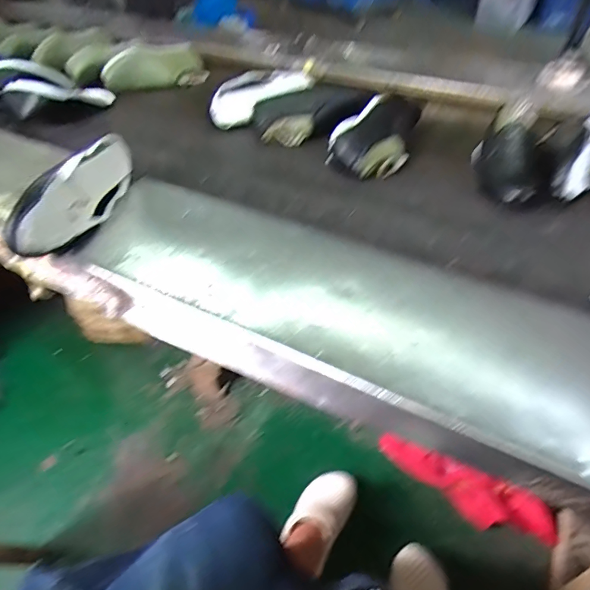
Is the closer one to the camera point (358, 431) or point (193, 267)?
point (193, 267)

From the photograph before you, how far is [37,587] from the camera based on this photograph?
1.738ft

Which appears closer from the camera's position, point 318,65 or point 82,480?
point 82,480

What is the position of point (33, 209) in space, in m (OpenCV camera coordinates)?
(-0.358, -0.117, 0.614)

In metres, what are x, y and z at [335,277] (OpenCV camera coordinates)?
(0.055, -0.024, 0.605)

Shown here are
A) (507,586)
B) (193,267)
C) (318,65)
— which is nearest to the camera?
(193,267)

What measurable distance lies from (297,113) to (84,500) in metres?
1.03

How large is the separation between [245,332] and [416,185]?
487 mm

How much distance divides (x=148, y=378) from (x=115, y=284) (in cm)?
80.0

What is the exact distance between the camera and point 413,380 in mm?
491

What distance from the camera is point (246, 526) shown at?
0.60m

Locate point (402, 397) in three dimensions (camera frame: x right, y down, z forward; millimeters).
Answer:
(112, 106, 469)

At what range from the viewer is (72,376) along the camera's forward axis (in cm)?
135.8

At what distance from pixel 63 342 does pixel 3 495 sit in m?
0.48

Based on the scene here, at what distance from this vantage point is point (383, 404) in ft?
1.57

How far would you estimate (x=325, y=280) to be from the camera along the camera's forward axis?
1.978 feet

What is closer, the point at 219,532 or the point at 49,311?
the point at 219,532

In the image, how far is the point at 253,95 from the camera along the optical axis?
3.362ft

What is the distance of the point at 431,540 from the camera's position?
1.05 m

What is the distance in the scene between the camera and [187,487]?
44.01 inches

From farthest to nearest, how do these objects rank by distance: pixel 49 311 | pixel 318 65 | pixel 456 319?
pixel 49 311 → pixel 318 65 → pixel 456 319

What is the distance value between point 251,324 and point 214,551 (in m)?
0.28

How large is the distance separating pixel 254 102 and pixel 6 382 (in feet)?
3.46
